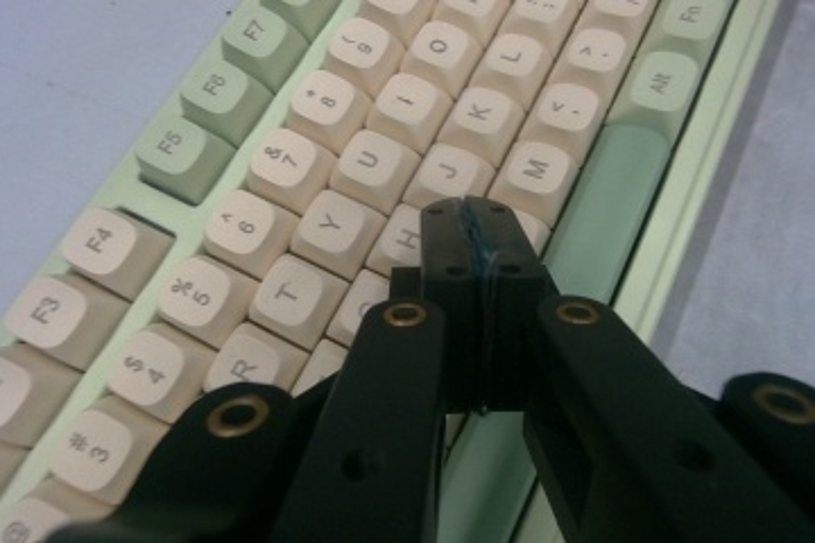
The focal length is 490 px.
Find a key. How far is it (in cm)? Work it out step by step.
Location: (297, 170)
Edge pixels: (255, 152), (322, 186)
Size in the image = √((322 − 255)² + (186 − 152)²) = 75 px
True size ≈ 1.8 cm
Depth = focal length × true size ÷ size in the image = 490 × 1.8 ÷ 75 = 11.8 cm
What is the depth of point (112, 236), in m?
0.114
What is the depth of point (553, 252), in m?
0.112
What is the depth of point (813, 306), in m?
0.127
